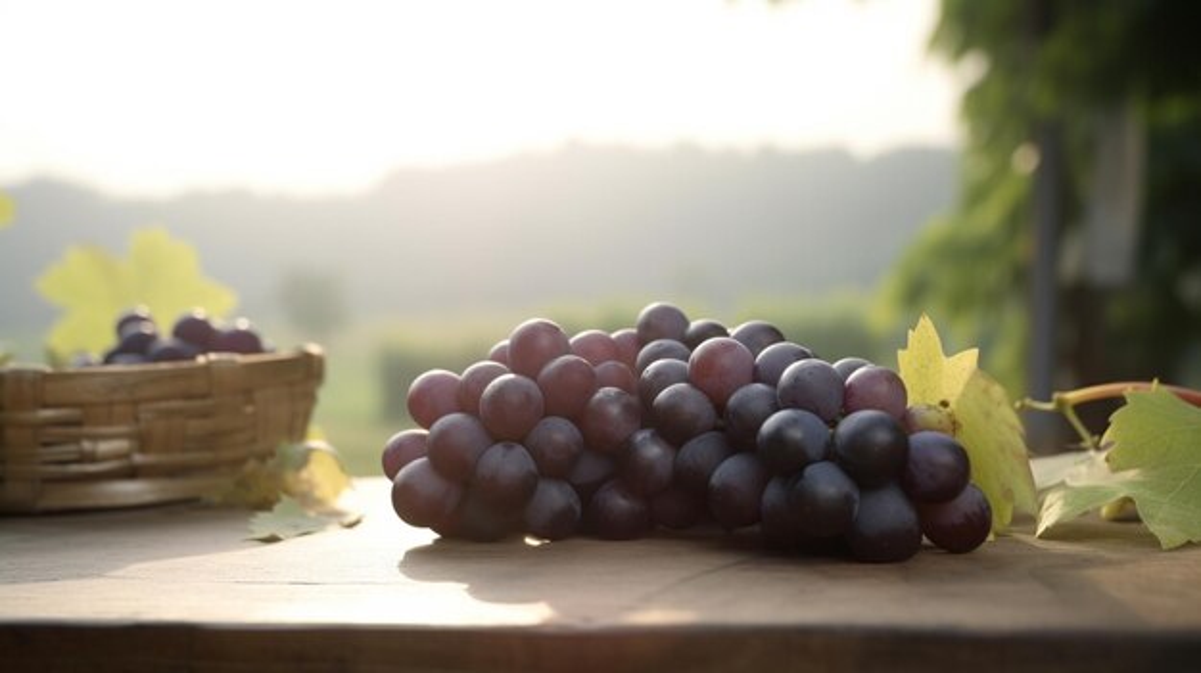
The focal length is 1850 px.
The bunch of grapes seen at (682, 441) — depth?
A) 1.220 metres B) 0.595 metres C) 0.290 metres D) 2.501 metres
B)
Tell me which of the spot at (112, 436) and the grape leaf seen at (973, 418) sits nearer to the lens.
A) the grape leaf seen at (973, 418) B) the spot at (112, 436)
A)
i need the depth for the purple grape seen at (737, 491)
A) 0.965 metres B) 0.197 metres C) 0.335 metres D) 0.568 metres
D)
closer to camera: the spot at (137, 284) or the spot at (56, 489)?
A) the spot at (56, 489) B) the spot at (137, 284)
A)
